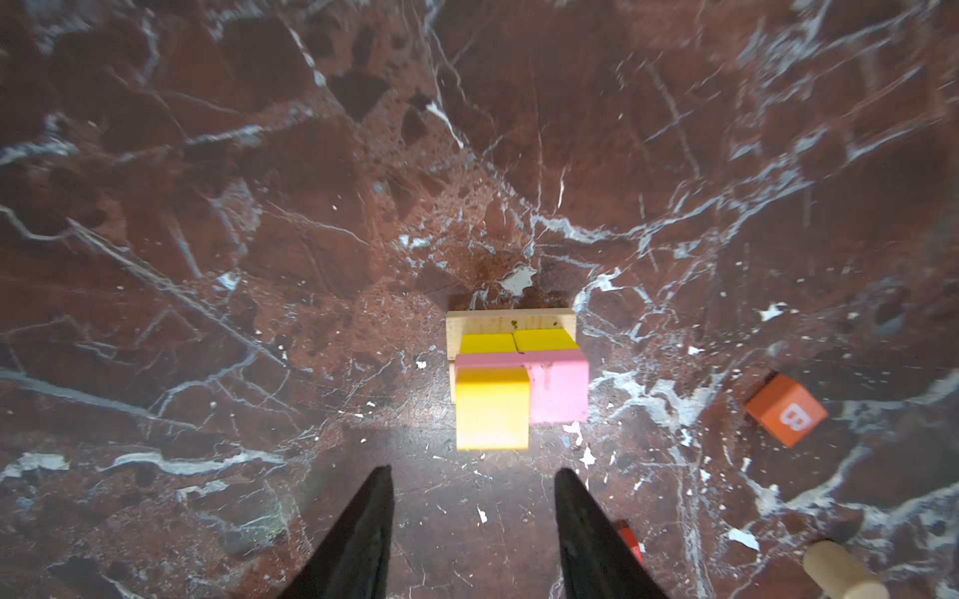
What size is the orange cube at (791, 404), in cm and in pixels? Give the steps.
Actual span ≈ 3.2 cm
Edge pixels: (767, 429), (806, 390)
Span in pixels = sqrt((806 - 767)^2 + (429 - 390)^2) = 55 px
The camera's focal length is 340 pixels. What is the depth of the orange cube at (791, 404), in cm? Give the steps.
Distance from the camera = focal length * actual span / span in pixels = 340 * 3.2 / 55 = 19.8 cm
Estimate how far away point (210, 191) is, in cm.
19.1
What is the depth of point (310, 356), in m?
0.212
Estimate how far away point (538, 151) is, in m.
0.188
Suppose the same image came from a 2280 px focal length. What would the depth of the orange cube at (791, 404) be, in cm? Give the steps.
Distance from the camera = focal length * actual span / span in pixels = 2280 * 3.2 / 55 = 132.7 cm
